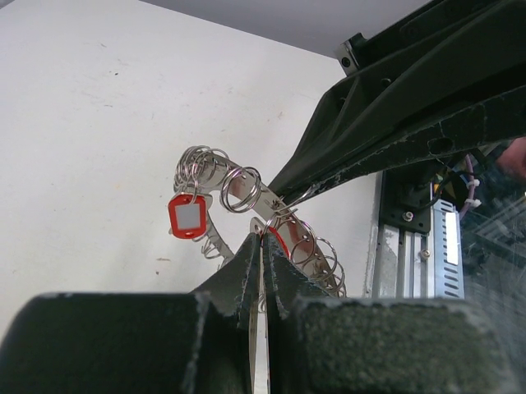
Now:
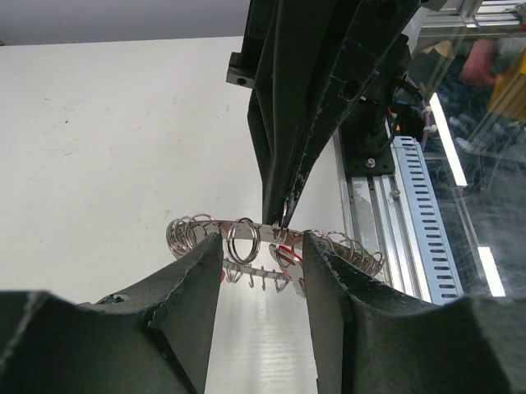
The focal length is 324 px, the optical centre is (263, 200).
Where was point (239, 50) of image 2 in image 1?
[306, 64]
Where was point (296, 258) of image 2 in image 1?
moved
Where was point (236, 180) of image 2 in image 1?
hidden
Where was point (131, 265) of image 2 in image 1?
[138, 239]
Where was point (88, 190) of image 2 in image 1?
[117, 148]
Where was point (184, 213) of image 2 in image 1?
hidden
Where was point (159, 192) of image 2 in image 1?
hidden
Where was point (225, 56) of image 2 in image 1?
[291, 65]
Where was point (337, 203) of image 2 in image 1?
[364, 246]
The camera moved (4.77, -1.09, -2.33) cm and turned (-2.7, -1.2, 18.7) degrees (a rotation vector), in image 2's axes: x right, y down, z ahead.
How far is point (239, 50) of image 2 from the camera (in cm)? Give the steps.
In image 1: (306, 64)
Lens distortion: small
Corrected for the turn = (306, 64) rotated by (2.7, 1.2, -18.7) degrees = (264, 38)
Parallax in x = 264 - 239 = 25 px
Pixels from centre = 264 - 263 = 1 px
Depth = (focal length · move right - pixels from centre · move ahead) / parallax = (324 · 4.77 - 1 · (-2.33)) / 25 = (1545.48 - (-2.33)) / 25 = 1547.81 / 25 = 61.9 cm
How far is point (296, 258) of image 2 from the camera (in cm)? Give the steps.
In image 1: it moved, so can't triangulate
Depth ≈ 17.3 cm
